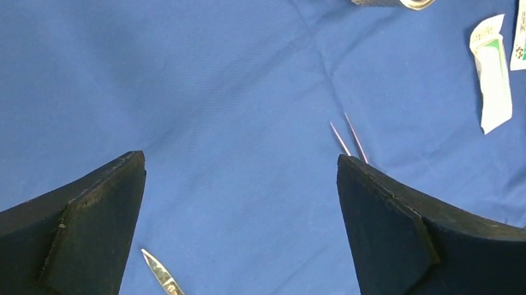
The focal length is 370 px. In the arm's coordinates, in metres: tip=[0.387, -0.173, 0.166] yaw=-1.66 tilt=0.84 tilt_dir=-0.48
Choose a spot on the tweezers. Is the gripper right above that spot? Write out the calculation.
Tweezers: at (358, 143)
Spot straight below the gripper: (167, 119)
Gap right in the image ≈ 0.183 m
Gap up in the image ≈ -0.032 m
Image right, in the arm's axes = (cos(yaw), sin(yaw)) = (cos(-1.66), sin(-1.66)) = (-0.089, -0.996)
Image up, in the arm's axes = (-sin(yaw), cos(yaw)) = (0.996, -0.089)
Move = gap right × image right + gap up × image up = 0.183 × (-0.089, -0.996) + (-0.032) × (0.996, -0.089) = (-0.048, -0.179) m
Goal = tip + move = (0.387, -0.173) + (-0.048, -0.179) = (0.339, -0.352) m
Distance to move = √((-0.048)² + (-0.179)²) = 0.185 m
Lined up (within 0.02 m)? 0.185 ≥ 0.02, so no
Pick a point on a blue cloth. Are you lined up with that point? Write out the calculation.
Blue cloth: at (100, 32)
Spot straight below the gripper: (167, 119)
Gap right in the image ≈ -0.046 m
Gap up in the image ≈ 0.063 m
Image right, in the arm's axes = (cos(yaw), sin(yaw)) = (cos(-1.66), sin(-1.66)) = (-0.089, -0.996)
Image up, in the arm's axes = (-sin(yaw), cos(yaw)) = (0.996, -0.089)
Move = gap right × image right + gap up × image up = -0.046 × (-0.089, -0.996) + 0.063 × (0.996, -0.089) = (0.067, 0.040) m
Goal = tip + move = (0.387, -0.173) + (0.067, 0.040) = (0.454, -0.133) m
Distance to move = √(0.067² + 0.040²) = 0.078 m
Lined up (within 0.02 m)? 0.078 ≥ 0.02, so no
